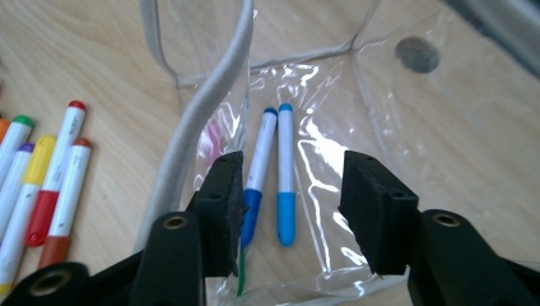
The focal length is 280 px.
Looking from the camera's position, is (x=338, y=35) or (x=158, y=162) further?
(x=338, y=35)

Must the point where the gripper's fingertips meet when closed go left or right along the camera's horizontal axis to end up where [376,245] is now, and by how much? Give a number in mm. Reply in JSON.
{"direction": "right", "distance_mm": 21}

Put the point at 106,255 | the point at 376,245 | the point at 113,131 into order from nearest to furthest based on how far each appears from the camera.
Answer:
1. the point at 376,245
2. the point at 106,255
3. the point at 113,131

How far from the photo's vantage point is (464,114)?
30.1 cm

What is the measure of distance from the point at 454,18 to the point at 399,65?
0.345 feet

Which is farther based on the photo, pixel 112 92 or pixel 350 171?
pixel 112 92

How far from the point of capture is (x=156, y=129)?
27.7cm

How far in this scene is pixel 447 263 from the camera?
55 mm

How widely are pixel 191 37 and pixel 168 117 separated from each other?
0.10m

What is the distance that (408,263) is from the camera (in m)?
0.08

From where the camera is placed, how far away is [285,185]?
0.26m

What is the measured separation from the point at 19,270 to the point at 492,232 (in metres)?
0.43

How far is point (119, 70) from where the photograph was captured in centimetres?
29.3

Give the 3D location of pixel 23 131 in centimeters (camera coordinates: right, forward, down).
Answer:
(-23.1, 25.8, -2.1)

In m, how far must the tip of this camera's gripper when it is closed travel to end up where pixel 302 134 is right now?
0.18

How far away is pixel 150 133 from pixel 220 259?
0.23 metres

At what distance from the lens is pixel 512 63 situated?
0.32 meters

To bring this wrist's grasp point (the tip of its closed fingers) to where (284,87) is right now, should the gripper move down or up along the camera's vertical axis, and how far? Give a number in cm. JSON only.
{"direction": "up", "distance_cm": 8.0}

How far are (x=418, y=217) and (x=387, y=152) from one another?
0.749 ft

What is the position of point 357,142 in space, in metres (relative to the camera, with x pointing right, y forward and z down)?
(0.091, 0.285, -0.012)

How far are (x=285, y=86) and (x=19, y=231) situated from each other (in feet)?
0.90

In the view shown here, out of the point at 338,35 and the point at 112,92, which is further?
the point at 338,35

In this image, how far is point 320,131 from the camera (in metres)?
0.29

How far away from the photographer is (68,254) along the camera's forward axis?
0.791 feet

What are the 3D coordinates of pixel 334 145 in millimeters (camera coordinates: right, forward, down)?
(67, 283, -8)

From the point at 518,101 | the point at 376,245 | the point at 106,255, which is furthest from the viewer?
the point at 518,101

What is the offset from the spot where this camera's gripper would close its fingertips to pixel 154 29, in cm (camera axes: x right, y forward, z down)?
(-8.7, 7.5, -9.3)
